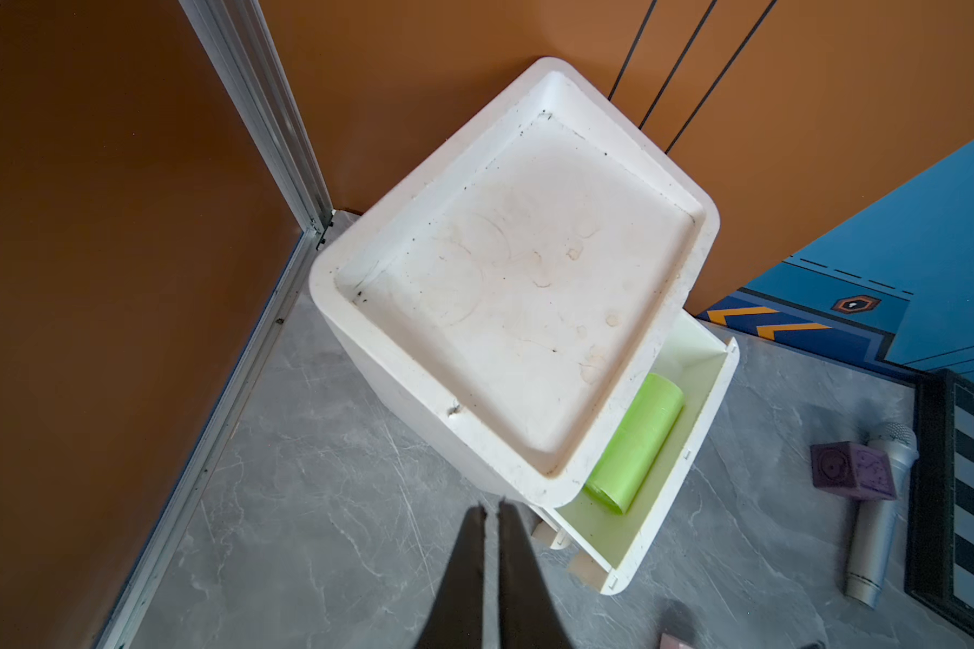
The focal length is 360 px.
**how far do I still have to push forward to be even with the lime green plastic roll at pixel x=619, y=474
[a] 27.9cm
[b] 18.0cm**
b

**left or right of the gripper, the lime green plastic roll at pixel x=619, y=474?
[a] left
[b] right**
b

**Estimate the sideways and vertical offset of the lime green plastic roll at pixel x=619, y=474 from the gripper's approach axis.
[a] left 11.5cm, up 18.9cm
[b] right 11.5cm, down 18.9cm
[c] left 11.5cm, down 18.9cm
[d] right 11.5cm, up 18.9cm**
b

